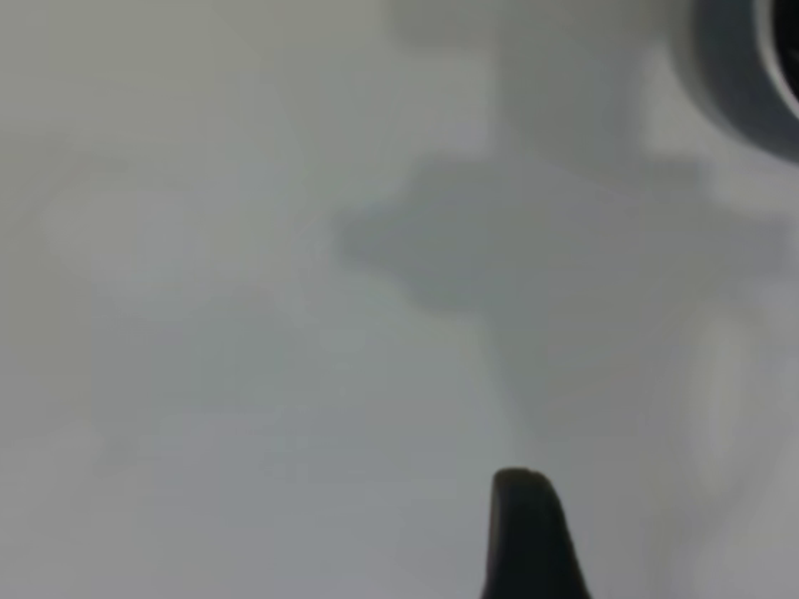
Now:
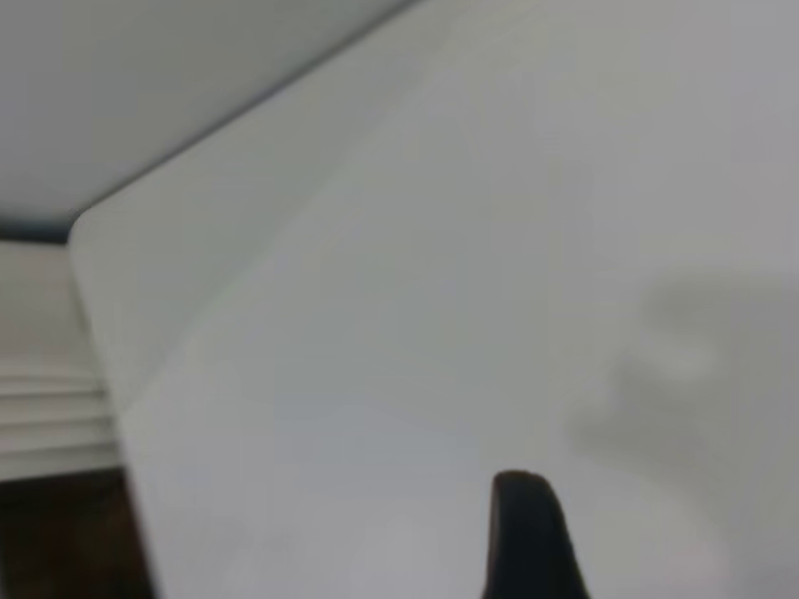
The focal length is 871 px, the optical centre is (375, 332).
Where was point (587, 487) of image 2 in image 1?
[591, 327]
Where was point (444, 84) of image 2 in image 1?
out of view
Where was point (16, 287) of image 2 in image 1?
out of view
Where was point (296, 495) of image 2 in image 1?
[73, 282]
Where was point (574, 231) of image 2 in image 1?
out of view
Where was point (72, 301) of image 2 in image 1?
out of view
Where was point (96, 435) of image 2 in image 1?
out of view
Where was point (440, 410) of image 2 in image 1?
[352, 166]
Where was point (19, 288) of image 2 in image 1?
out of view
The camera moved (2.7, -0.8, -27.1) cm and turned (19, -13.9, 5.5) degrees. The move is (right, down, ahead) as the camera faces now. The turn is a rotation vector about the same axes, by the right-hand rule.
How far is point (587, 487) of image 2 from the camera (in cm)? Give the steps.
Match in image 1: (591, 327)
Lens distortion: small
Corrected for the turn = (591, 327) rotated by (-19, 13.9, -5.5) degrees = (869, 606)
Disparity in x = 869 - 587 = 282 px
Pixels from centre = 869 - 375 = 494 px
Depth = (focal length × move right - pixels from centre × move ahead) / disparity = (871 × 2.7 - 494 × (-27.1)) / 282 = (2351.7 - (-13387.4)) / 282 = 15739.1 / 282 = 55.8 cm
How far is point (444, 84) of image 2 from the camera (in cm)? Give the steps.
Match in image 1: out of view, so can't triangulate
Depth ≈ 59.8 cm
